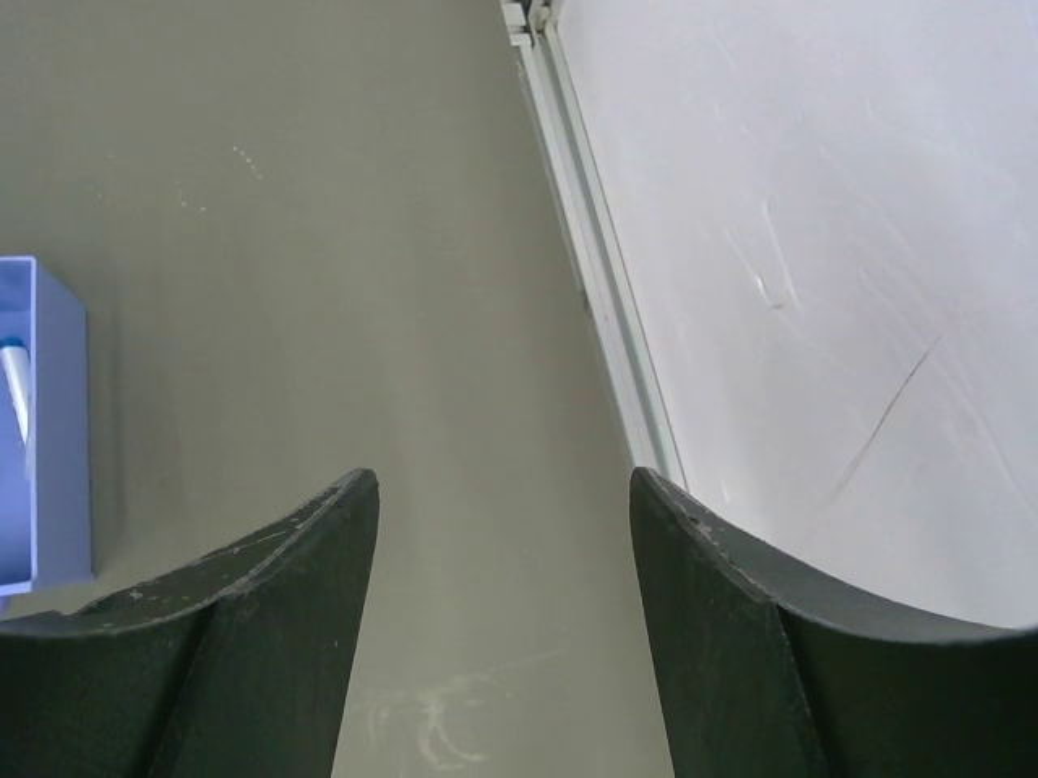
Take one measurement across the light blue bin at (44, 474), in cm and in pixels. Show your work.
Physical size ≈ 16.2 cm
Edge pixels: (46, 271), (46, 585)
Size in pixels = 585 - 271 = 314 px
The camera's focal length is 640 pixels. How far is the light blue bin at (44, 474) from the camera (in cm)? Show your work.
Distance = focal length × physical size / size in pixels = 640 × 16.2 / 314 = 33.0 cm
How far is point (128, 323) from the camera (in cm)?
39.3
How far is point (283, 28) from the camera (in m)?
0.457
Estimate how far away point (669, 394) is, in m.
0.478
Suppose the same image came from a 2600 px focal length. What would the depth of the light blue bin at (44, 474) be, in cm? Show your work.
Distance = focal length × physical size / size in pixels = 2600 × 16.2 / 314 = 134.1 cm
